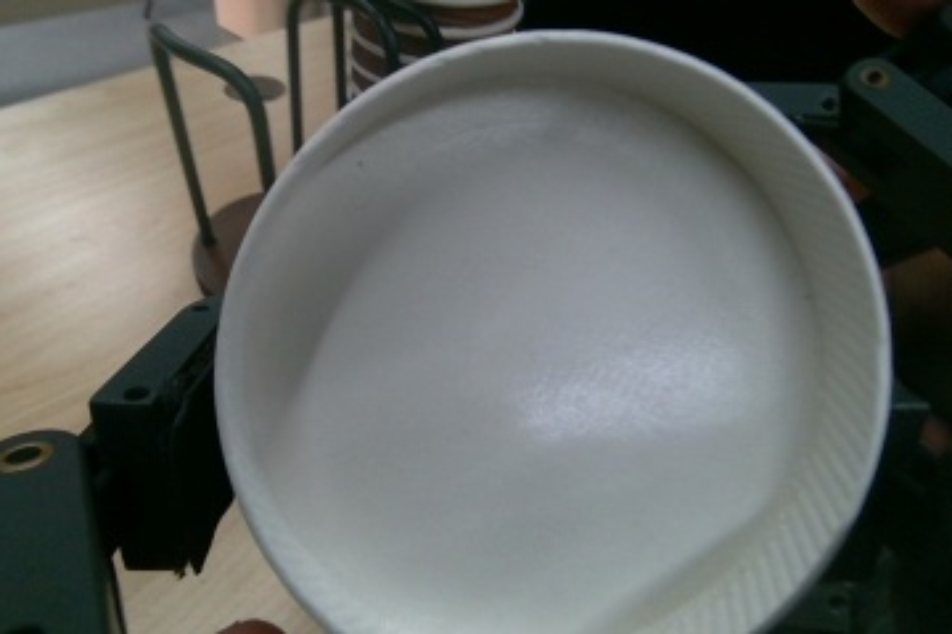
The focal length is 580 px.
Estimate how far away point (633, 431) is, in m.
0.077
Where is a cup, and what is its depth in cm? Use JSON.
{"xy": [551, 347], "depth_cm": 8.1}
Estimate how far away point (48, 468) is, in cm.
6.5
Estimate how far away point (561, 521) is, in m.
0.077
